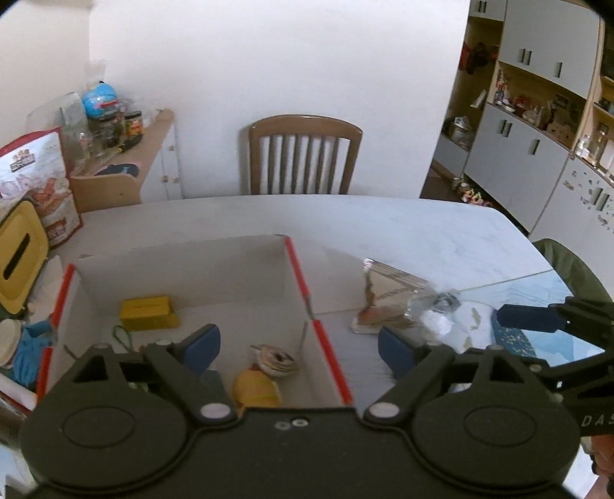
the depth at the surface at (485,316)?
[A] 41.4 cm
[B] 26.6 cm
[A] 41.4 cm
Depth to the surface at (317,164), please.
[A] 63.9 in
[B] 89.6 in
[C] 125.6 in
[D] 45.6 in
[D] 45.6 in
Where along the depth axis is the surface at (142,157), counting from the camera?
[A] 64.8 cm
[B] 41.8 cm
[A] 64.8 cm
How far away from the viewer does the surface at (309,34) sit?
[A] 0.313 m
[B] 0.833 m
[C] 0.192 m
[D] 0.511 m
[B] 0.833 m
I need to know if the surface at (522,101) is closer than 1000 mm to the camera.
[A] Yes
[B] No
[B] No
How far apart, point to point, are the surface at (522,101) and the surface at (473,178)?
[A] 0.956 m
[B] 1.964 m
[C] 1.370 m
[A] 0.956 m
